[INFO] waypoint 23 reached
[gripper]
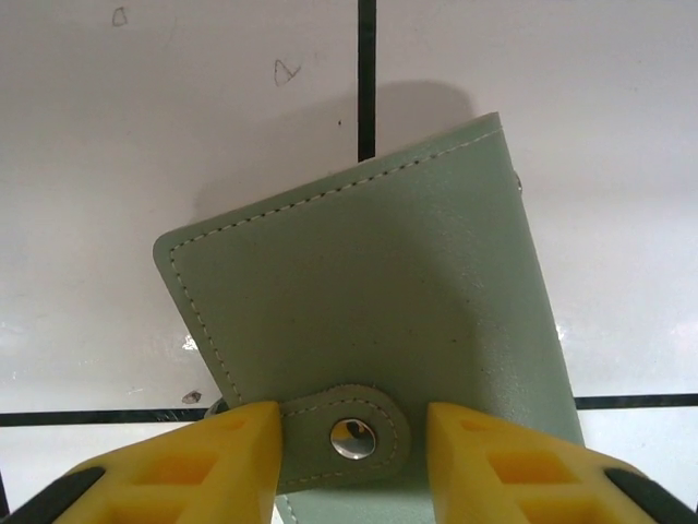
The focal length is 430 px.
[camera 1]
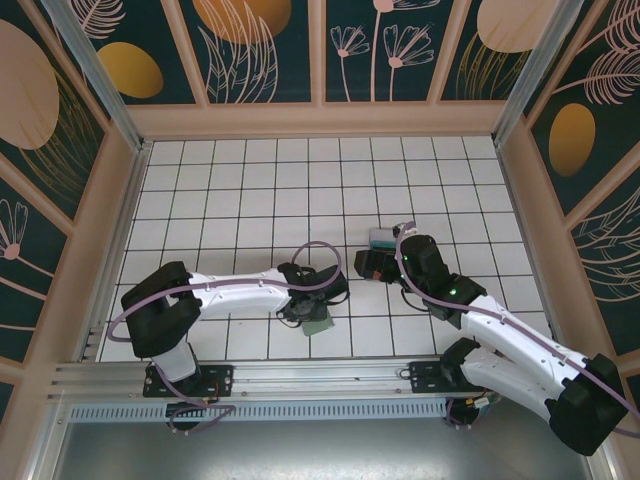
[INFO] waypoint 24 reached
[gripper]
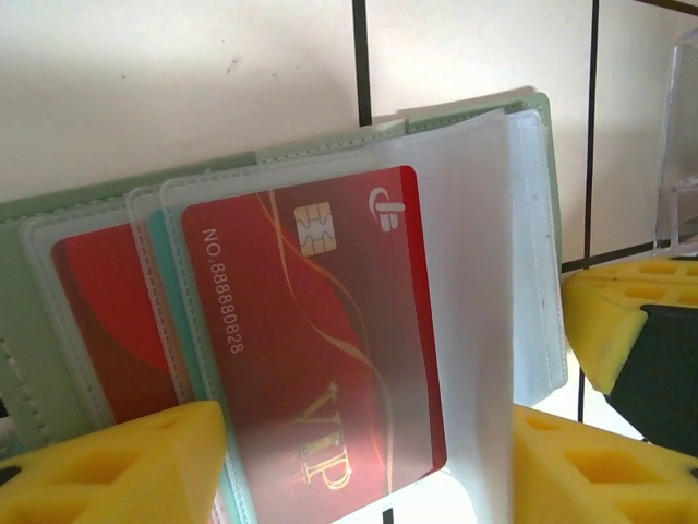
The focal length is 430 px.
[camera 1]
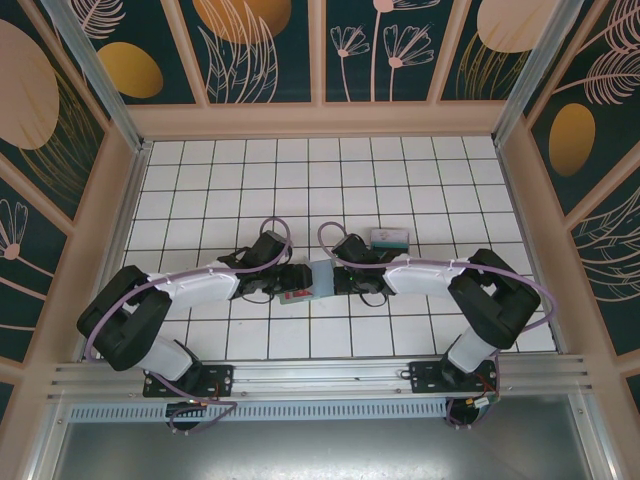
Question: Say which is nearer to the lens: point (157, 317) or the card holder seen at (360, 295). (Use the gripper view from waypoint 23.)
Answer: The card holder seen at (360, 295)

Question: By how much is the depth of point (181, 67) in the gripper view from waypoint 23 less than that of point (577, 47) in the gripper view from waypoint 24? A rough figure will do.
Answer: 0.06 m

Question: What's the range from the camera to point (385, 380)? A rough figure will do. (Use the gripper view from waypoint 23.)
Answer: 0.09 m

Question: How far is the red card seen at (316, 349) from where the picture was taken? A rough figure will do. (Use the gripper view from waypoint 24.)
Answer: 0.10 m

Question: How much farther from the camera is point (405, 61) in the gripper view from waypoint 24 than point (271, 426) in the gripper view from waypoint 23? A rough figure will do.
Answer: 0.03 m

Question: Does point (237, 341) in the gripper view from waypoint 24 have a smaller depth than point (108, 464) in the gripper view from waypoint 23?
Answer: No

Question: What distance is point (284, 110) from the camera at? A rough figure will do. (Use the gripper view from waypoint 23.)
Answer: 0.09 m

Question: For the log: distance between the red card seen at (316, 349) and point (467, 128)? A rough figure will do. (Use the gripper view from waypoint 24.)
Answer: 0.07 m

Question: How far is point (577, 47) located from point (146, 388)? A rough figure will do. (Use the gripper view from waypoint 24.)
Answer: 0.17 m

